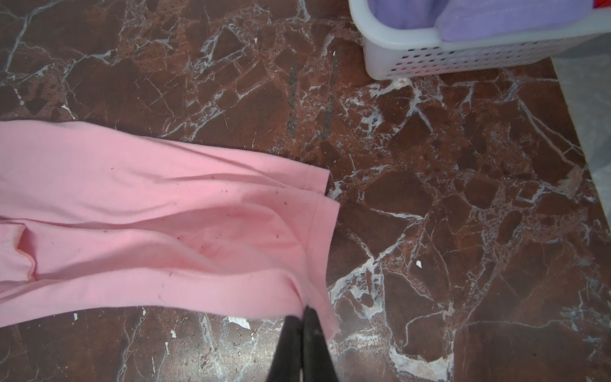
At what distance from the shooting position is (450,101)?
0.265 metres

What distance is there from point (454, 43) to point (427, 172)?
0.418ft

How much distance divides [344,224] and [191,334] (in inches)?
7.90

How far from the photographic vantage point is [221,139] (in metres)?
0.268

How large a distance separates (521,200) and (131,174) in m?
0.433

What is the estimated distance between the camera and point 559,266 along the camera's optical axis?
0.237m

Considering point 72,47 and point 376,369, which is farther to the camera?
point 72,47

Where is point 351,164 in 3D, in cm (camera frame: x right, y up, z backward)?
(5.2, 2.8, -25.9)

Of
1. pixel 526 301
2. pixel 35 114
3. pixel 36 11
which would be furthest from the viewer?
pixel 36 11

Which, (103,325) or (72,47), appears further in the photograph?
(72,47)

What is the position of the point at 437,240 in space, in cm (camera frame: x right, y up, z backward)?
(14.1, -5.0, -24.4)

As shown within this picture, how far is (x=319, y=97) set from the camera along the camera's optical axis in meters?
0.271

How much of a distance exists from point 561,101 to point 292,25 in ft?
1.061

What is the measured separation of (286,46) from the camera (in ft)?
0.927

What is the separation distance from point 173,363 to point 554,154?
46.6 cm

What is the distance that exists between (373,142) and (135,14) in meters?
0.357

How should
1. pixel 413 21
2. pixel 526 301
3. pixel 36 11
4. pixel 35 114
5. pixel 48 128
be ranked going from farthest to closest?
pixel 36 11, pixel 35 114, pixel 48 128, pixel 526 301, pixel 413 21

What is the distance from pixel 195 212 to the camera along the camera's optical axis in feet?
0.787

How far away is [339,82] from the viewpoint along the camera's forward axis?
273 mm

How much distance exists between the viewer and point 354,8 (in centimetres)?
16.9

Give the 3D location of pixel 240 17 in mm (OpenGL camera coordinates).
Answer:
(-85, 213, -291)

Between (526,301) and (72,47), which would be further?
(72,47)

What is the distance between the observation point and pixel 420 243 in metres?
0.245
